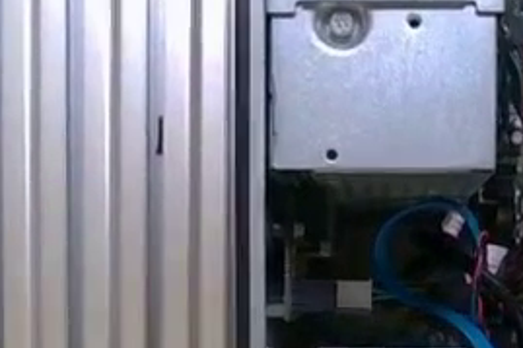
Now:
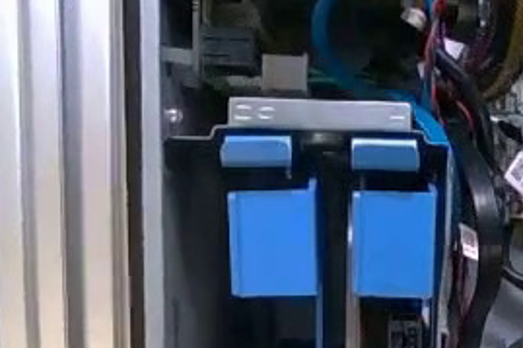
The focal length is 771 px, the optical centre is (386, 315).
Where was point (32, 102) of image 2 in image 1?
[121, 288]
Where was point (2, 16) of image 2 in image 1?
[98, 216]
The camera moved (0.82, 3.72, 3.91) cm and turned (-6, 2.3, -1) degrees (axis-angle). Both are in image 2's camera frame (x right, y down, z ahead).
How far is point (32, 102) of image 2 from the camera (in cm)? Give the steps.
Match in image 1: (121, 288)
Lens distortion: small
With the camera's turn undone = (121, 288) rotated by (6, -2.3, 1) degrees = (84, 201)
Parallax in y = 201 - 102 = 99 px
Pixels from centre = 201 - 315 = -114 px
Depth = (focal length · move down - pixels from centre · move ahead) / parallax = (771 · 3.72 - (-114) · 3.91) / 99 = (2868.12 - (-445.74)) / 99 = 3313.86 / 99 = 33.5 cm
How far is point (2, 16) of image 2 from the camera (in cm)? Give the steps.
Match in image 1: (98, 216)
Lens distortion: small
With the camera's turn undone = (98, 216) rotated by (6, -2.3, 1) degrees = (59, 125)
Parallax in y = 125 - 16 = 109 px
Pixels from centre = 125 - 315 = -190 px
Depth = (focal length · move down - pixels from centre · move ahead) / parallax = (771 · 3.72 - (-190) · 3.91) / 109 = (2868.12 - (-742.9)) / 109 = 3611.02 / 109 = 33.1 cm
